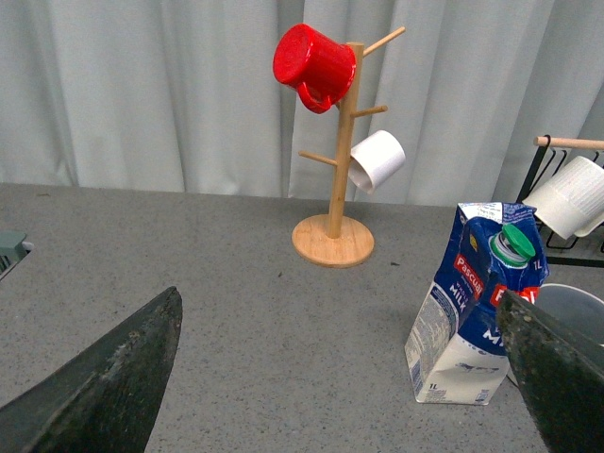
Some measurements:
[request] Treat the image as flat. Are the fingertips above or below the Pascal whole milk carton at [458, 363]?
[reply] Above.
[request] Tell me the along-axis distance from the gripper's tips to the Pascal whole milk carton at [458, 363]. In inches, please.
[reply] 5.8
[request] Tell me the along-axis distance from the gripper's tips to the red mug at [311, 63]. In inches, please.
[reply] 13.9
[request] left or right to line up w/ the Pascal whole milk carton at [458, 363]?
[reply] right
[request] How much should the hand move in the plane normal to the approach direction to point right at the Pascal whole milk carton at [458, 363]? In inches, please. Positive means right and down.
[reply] (5.0, 7.8)
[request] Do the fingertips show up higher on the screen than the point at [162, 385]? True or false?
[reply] True.
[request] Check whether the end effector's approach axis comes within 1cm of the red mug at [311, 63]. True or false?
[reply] False.
